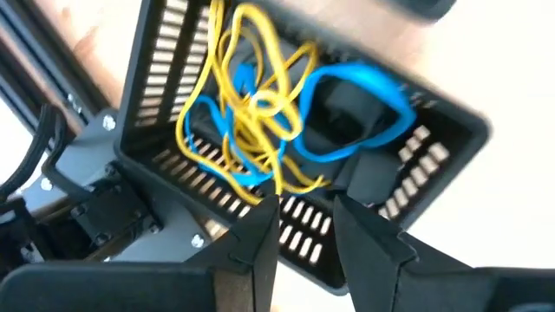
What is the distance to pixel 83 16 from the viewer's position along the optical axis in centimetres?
20.2

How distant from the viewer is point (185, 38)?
0.154 meters

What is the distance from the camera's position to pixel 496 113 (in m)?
0.146

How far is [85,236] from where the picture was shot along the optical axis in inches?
6.49

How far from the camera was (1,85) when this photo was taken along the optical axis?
0.224m

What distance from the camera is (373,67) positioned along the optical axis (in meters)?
0.109

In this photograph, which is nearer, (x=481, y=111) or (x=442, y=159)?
(x=442, y=159)

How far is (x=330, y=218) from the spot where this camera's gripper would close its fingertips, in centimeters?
7.7

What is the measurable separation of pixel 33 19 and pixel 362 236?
26.7cm

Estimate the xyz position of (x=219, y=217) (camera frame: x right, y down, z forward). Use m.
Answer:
(-0.034, 0.033, 0.159)

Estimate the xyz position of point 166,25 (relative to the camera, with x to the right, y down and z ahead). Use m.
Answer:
(-0.057, -0.067, 0.140)

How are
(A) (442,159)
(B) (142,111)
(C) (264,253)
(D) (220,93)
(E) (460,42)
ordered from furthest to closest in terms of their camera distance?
(D) (220,93) > (B) (142,111) > (E) (460,42) > (A) (442,159) > (C) (264,253)

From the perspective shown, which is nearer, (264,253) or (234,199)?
(264,253)

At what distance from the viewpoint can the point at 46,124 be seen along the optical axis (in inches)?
7.29

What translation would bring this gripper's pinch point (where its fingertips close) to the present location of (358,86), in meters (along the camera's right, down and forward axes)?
(0.022, -0.049, 0.007)

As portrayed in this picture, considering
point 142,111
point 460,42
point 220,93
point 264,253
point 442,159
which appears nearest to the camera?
point 264,253

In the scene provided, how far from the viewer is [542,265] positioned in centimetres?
16.5

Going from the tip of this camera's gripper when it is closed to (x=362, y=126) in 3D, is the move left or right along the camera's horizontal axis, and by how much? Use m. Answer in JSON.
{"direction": "right", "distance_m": 0.027}

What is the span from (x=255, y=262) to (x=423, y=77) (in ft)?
0.457

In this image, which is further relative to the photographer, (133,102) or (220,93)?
(220,93)

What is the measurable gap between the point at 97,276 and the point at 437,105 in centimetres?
11.5

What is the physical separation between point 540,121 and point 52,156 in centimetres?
29.9

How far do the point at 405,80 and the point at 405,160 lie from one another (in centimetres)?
5.5

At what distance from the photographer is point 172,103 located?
0.578 ft

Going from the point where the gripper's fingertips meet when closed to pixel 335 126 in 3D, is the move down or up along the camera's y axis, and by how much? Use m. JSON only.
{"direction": "up", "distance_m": 0.036}

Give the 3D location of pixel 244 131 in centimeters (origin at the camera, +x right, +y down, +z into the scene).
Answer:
(-2.3, -1.8, 18.1)

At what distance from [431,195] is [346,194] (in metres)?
0.044
